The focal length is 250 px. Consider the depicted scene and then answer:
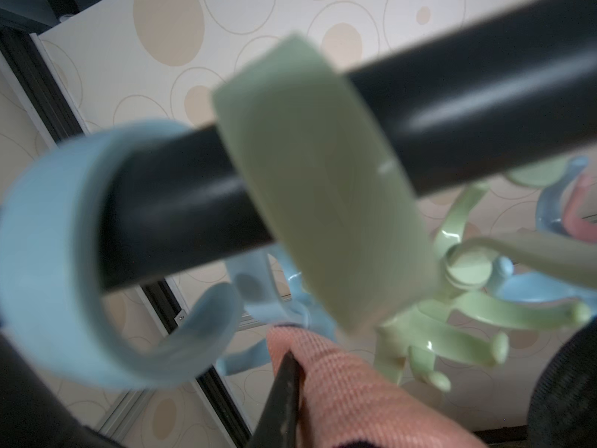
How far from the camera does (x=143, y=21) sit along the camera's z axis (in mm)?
361

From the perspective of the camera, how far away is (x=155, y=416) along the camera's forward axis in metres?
0.453

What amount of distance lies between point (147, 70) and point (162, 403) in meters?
0.532

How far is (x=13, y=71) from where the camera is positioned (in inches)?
14.65

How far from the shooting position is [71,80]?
0.402 m

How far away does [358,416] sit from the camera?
0.060m

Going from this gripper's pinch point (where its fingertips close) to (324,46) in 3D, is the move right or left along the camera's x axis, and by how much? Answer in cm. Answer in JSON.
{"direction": "right", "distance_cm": 3.1}

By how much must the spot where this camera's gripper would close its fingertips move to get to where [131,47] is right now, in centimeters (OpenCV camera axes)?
(-24.6, -29.0, 28.0)

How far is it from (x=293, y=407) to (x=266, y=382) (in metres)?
0.599

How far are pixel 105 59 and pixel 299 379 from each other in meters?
0.499

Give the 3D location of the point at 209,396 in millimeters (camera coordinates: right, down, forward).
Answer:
(-199, 362, 571)

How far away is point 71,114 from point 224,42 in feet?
0.886

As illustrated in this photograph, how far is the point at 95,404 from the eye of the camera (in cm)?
37.3

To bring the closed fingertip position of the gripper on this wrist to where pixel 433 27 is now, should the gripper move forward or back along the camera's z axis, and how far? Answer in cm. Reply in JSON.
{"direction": "forward", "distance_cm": 22.8}

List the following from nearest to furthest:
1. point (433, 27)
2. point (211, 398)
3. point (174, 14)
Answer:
point (433, 27)
point (174, 14)
point (211, 398)

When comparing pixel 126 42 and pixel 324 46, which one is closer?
pixel 324 46

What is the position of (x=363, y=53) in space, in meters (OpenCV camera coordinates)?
(0.091, -0.220, 0.342)

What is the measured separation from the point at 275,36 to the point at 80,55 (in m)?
0.295

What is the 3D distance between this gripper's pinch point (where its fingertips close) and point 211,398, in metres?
0.608

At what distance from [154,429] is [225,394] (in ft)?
0.557

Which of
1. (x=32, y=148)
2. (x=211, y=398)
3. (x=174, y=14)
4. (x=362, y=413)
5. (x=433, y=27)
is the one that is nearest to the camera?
(x=362, y=413)

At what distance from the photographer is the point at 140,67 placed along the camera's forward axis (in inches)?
15.06

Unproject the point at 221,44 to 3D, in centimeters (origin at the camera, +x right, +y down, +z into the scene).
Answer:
(-10.8, -23.7, 35.9)

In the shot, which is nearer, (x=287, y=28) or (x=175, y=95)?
(x=287, y=28)

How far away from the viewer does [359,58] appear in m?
0.345

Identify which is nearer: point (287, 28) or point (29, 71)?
point (287, 28)

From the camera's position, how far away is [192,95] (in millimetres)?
387
